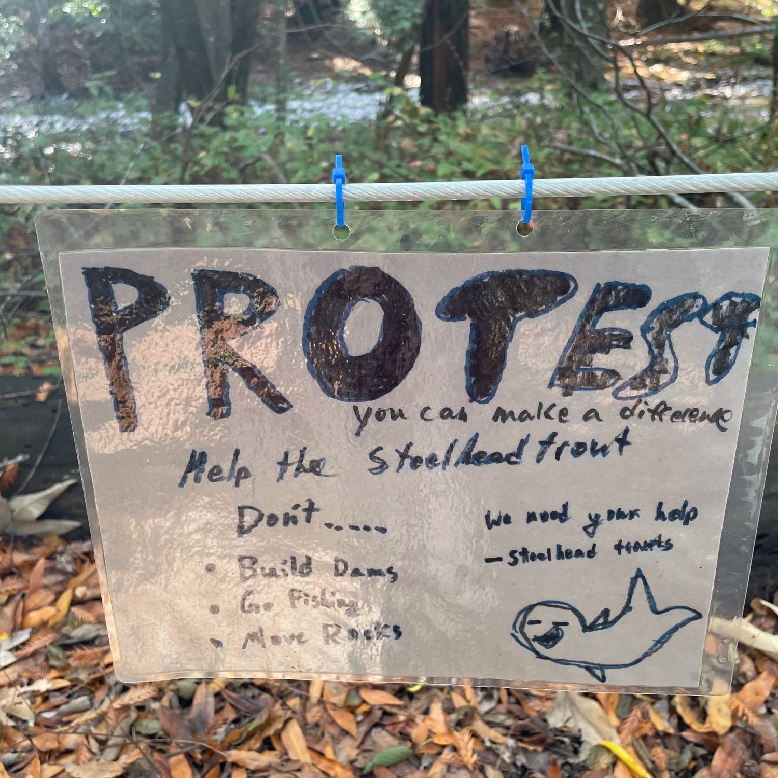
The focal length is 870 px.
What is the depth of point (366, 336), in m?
0.372
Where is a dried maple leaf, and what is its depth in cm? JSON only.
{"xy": [10, 510], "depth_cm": 60.2}
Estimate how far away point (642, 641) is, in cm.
42.8
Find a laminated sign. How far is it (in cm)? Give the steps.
Position in the image: (424, 439)
Endpoints: (76, 433), (766, 444)
Span in pixels = sqrt((766 - 76)^2 + (444 - 433)^2) = 690 px
Real span ≈ 30.7 cm
Distance from the camera = focal length * real span / span in pixels = 870 * 30.7 / 690 = 38.7 cm
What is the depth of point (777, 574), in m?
0.544
